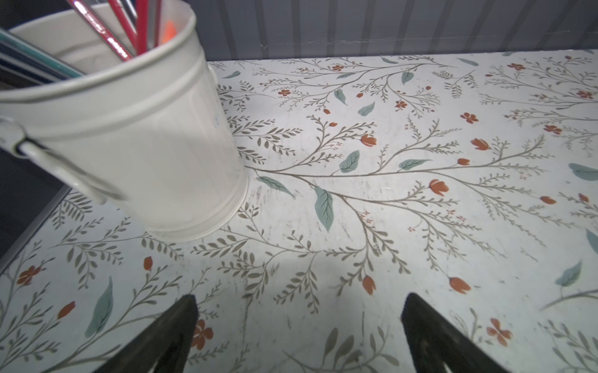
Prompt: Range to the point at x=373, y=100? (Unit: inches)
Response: 10.0 inches.

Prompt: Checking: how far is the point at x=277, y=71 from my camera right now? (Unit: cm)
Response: Depth: 30.8 centimeters.

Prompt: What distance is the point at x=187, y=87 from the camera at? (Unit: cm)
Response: Maybe 10.1 centimeters.

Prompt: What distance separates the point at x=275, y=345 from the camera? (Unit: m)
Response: Depth: 0.121 meters.

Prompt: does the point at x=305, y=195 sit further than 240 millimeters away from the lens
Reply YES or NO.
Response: NO.

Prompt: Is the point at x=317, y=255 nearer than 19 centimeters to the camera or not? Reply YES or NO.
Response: YES.

